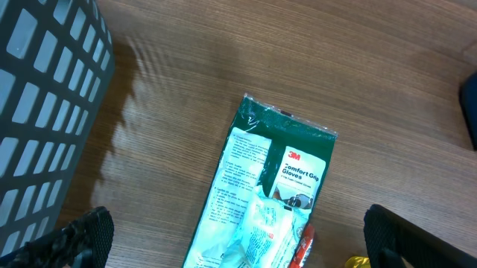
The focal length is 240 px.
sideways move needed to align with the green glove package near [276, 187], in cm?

right: 4.5

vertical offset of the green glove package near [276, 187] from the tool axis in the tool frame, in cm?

down: 11.7

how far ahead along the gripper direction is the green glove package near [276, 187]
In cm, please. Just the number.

16.7

